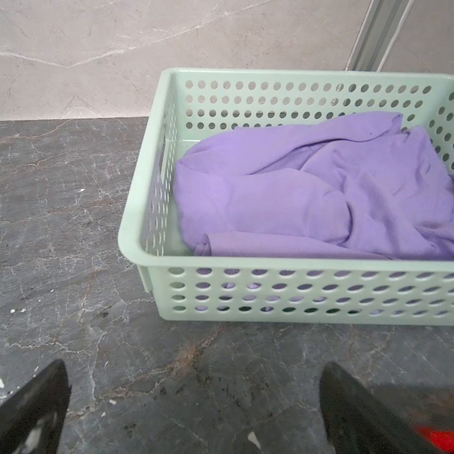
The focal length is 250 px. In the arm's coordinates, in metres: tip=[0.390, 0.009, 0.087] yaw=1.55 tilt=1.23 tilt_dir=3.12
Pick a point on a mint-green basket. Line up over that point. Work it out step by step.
Mint-green basket: at (205, 101)
Spot straight below the gripper: (191, 416)
Offset right in the image ≈ 0.012 m
Offset up in the image ≈ 0.283 m
Image right, in the arm's axes = (cos(yaw), sin(yaw)) = (cos(1.55), sin(1.55)) = (0.021, 1.000)
Image up, in the arm's axes = (-sin(yaw), cos(yaw)) = (-1.000, 0.021)
Move = offset right · image right + offset up · image up = 0.012 · (0.021, 1.000) + 0.283 · (-1.000, 0.021) = (-0.283, 0.018) m
Target = tip + move = (0.390, 0.009) + (-0.283, 0.018) = (0.107, 0.027) m
Length of the move = √((-0.283)² + 0.018²) = 0.284 m
Lined up already (within 0.02 m)? 0.284 ≥ 0.02, so no
